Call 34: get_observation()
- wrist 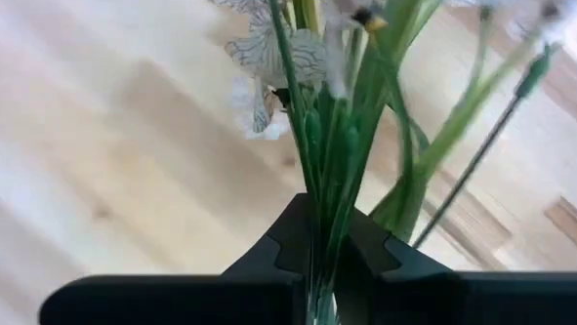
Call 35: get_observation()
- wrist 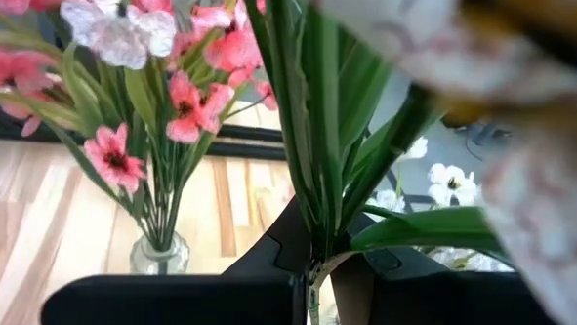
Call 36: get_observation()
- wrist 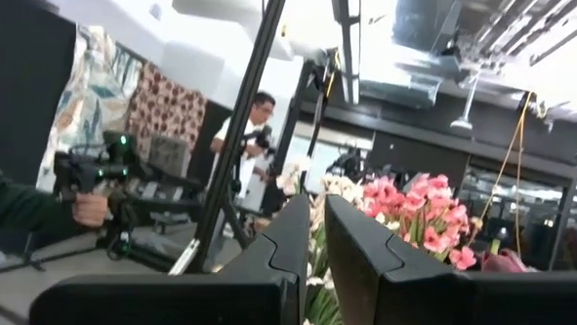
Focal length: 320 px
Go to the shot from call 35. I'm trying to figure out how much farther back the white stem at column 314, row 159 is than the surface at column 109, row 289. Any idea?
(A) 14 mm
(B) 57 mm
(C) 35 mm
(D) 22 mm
C

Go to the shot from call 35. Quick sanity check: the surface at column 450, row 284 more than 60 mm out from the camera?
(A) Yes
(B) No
B

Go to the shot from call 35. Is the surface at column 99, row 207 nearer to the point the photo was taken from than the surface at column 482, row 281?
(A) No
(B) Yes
A

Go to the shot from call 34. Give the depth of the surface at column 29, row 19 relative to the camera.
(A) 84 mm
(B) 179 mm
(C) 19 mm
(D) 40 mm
B

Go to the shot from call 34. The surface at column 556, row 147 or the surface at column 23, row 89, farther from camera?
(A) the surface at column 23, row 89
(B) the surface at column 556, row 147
A

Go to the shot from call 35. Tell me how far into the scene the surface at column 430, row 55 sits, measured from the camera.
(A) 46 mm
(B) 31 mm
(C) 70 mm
A

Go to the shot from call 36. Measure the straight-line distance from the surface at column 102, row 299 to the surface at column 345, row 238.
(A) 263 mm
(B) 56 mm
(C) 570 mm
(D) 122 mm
B

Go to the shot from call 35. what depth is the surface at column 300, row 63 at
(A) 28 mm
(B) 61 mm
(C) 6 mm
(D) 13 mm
B

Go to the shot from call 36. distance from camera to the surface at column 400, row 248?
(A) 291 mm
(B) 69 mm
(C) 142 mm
B

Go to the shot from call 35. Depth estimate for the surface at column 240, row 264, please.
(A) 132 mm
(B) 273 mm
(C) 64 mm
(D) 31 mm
C

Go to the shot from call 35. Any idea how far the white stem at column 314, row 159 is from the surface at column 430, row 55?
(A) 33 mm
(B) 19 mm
A

